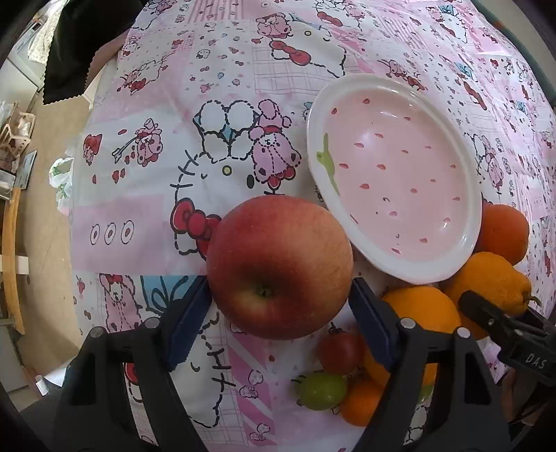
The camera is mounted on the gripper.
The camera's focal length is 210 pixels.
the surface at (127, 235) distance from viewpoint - 135 mm.
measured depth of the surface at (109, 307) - 124 mm.
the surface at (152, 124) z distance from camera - 153 mm.
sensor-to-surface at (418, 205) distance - 170 mm.
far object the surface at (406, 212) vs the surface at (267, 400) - The surface at (406, 212).
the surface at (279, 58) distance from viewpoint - 179 mm.
